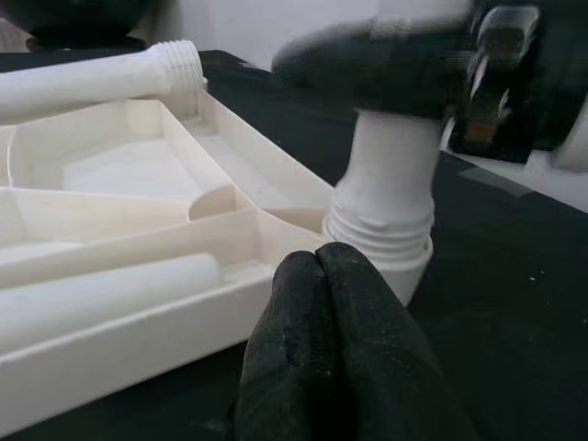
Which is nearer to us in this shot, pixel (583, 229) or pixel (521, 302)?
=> pixel (521, 302)
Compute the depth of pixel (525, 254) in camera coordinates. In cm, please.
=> Estimated at 27.5 cm.
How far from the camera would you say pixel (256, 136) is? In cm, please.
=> The camera is 31.9 cm from pixel (256, 136).
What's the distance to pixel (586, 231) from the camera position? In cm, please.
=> It's 31.3 cm away.
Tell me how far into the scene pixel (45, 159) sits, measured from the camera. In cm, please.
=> The depth is 30.2 cm.
